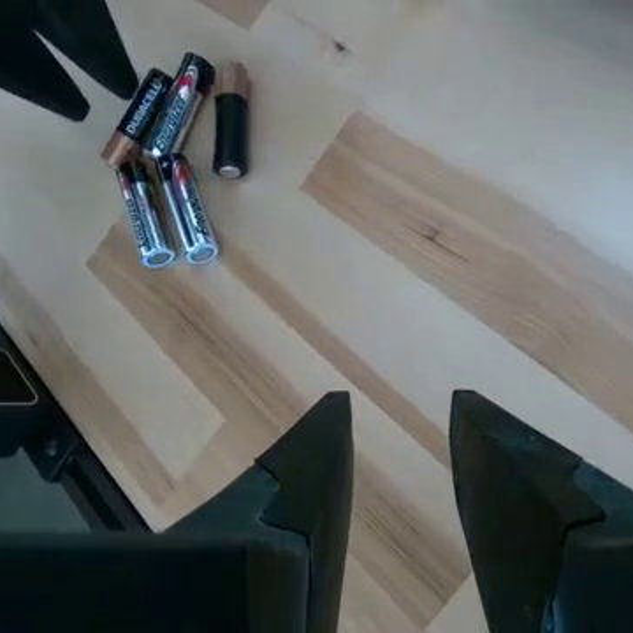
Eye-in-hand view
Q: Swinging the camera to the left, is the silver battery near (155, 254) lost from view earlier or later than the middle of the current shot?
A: later
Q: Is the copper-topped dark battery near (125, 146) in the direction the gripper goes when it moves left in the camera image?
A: yes
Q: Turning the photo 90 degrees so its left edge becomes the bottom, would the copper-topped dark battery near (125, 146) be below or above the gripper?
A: below
